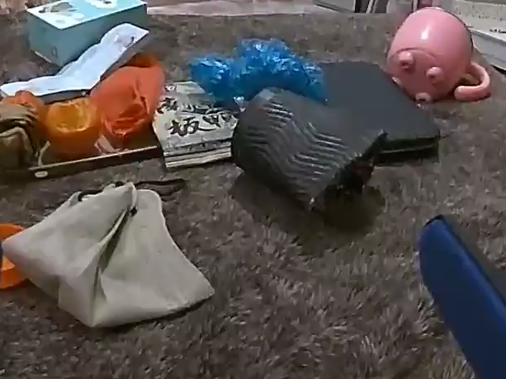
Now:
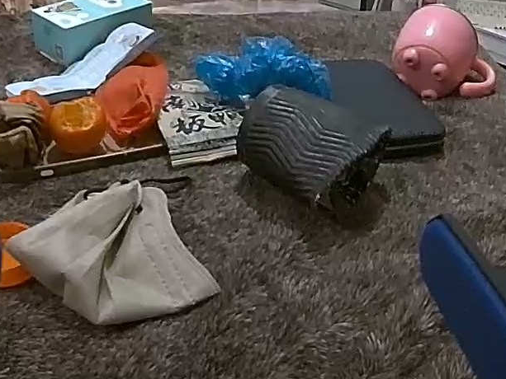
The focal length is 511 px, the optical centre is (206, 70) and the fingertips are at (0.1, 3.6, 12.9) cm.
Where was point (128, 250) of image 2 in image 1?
[123, 252]
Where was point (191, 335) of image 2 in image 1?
[186, 338]
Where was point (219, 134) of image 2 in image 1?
[214, 136]
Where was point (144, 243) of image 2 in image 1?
[138, 245]
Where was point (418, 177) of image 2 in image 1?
[413, 180]
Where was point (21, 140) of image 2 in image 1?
[15, 141]
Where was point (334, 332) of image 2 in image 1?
[328, 335]
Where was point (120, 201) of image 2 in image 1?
[114, 203]
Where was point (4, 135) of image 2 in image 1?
out of view
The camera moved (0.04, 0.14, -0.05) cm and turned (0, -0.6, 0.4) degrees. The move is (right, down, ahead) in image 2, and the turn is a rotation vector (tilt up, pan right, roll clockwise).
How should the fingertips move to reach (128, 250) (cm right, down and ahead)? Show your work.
Same point in image 1: (123, 252)
Lens distortion: too large to triangulate
Depth by eye ≈ 22.3 cm
Right of the camera ≈ -3.6 cm
Down from the camera ≈ 8.3 cm
Offset = (right, down, depth) - fingertips = (-3.6, 8.3, 22.3) - (0.1, 3.6, 12.9) = (-3.7, 4.7, 9.4) cm
Between the fingers? no
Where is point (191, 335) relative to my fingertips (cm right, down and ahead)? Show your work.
Same point in image 1: (186, 338)
Lens distortion: too large to triangulate
Depth by eye ≈ 19.3 cm
Right of the camera ≈ -0.6 cm
Down from the camera ≈ 11.1 cm
Offset = (right, down, depth) - fingertips = (-0.6, 11.1, 19.3) - (0.1, 3.6, 12.9) = (-0.7, 7.5, 6.4) cm
Between the fingers? no
